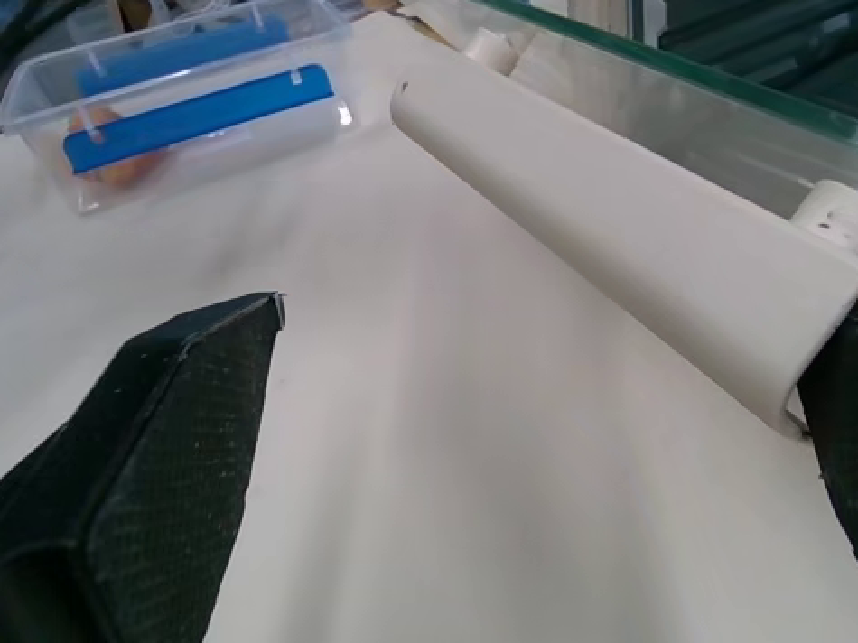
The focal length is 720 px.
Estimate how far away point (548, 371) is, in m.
0.260
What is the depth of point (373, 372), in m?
0.276
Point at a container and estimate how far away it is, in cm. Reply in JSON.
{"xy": [185, 94], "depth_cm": 39.5}
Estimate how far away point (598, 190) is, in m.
0.116
